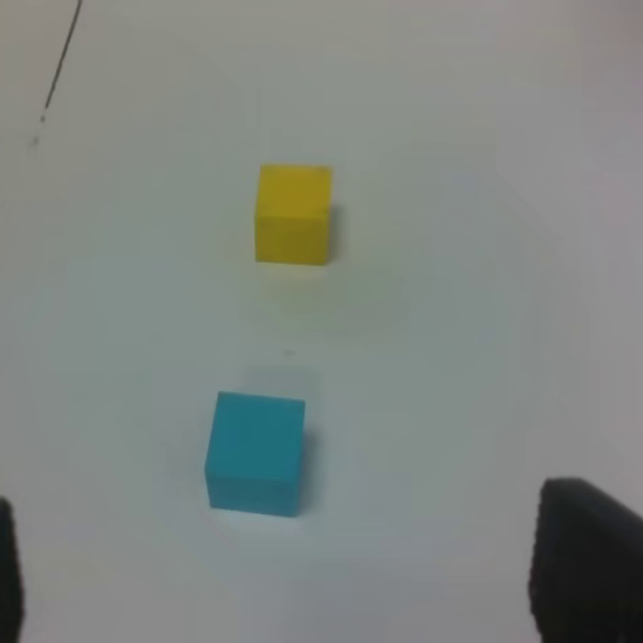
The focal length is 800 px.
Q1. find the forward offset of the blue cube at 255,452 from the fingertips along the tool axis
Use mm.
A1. 196 mm

